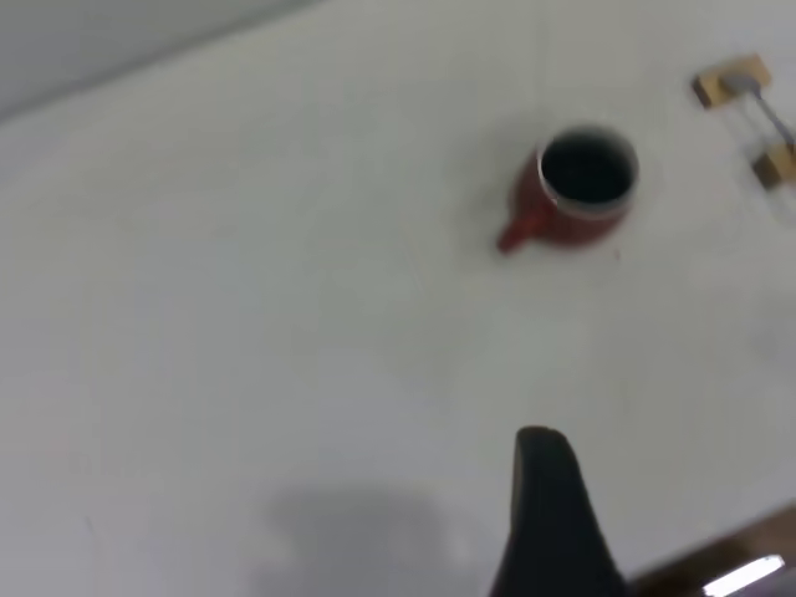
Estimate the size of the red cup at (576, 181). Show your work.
Actual size: about 9.6 cm
Endpoints: (558, 242), (594, 126)
Apparent size = sqrt((594 - 558)^2 + (242 - 126)^2) = 121 px
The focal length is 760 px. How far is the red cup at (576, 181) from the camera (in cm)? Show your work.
Depth = focal length * actual size / apparent size = 760 * 9.6 / 121 = 60.3 cm
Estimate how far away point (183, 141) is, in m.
0.67
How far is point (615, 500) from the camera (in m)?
0.60
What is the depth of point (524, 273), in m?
0.64
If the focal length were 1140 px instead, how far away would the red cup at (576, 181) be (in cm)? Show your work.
Depth = focal length * actual size / apparent size = 1140 * 9.6 / 121 = 90.4 cm
